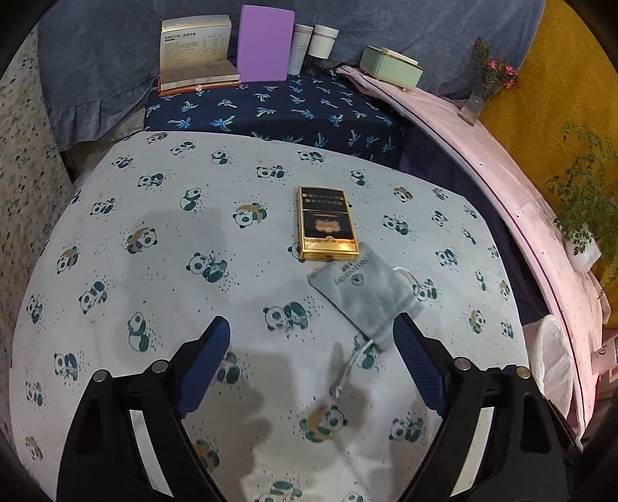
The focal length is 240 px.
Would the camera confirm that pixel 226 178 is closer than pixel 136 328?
No

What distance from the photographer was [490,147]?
670 mm

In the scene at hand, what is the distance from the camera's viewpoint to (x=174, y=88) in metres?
0.400

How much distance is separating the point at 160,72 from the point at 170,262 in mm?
586

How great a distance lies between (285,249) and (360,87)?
72.7cm

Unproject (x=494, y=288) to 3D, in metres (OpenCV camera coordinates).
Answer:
(0.275, 0.057, 0.274)

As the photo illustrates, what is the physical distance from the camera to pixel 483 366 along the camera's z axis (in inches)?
7.78

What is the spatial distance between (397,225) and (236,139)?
0.254 meters

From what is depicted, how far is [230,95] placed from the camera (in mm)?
449

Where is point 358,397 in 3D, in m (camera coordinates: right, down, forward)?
(0.039, 0.118, 0.162)

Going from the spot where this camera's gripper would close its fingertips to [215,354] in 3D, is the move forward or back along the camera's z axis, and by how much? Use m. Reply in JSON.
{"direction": "back", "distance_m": 0.040}

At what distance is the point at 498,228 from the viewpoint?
0.476m

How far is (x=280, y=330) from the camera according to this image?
181mm

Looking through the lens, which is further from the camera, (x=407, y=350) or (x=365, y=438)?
(x=365, y=438)

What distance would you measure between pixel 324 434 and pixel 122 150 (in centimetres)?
43.3

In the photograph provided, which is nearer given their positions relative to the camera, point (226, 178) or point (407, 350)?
point (407, 350)

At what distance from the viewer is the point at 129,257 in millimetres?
178

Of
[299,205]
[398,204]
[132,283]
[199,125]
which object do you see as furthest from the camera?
[199,125]

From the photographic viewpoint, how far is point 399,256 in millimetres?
253

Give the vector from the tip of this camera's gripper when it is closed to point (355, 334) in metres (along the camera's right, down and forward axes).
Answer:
(0.039, 0.038, 0.062)

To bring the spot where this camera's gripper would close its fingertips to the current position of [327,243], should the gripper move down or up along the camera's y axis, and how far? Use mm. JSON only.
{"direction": "up", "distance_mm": 41}

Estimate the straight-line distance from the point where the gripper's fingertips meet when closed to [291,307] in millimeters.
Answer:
66

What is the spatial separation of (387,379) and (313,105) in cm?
57.9

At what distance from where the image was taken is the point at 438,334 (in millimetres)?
210

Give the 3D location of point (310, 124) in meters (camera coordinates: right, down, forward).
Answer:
(0.002, -0.278, 0.473)

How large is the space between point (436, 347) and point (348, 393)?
0.113 meters

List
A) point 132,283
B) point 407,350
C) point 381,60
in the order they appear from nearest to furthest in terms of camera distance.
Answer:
point 407,350
point 132,283
point 381,60
